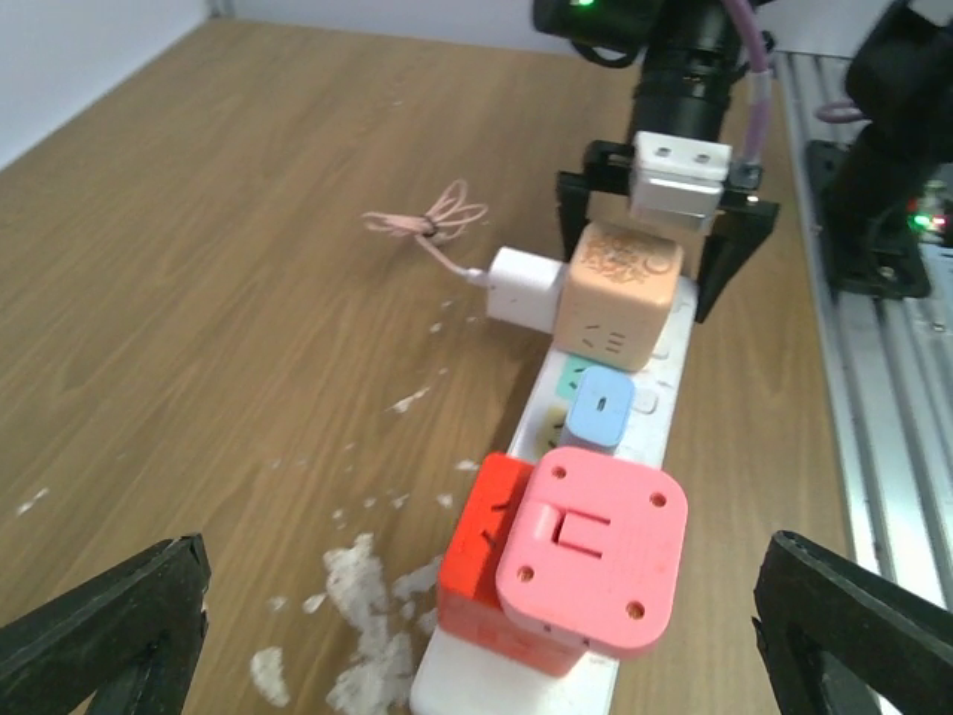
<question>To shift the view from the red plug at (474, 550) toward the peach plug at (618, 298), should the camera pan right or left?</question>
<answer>Right</answer>
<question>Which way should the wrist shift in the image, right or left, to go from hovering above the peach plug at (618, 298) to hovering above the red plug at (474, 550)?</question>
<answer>Left</answer>
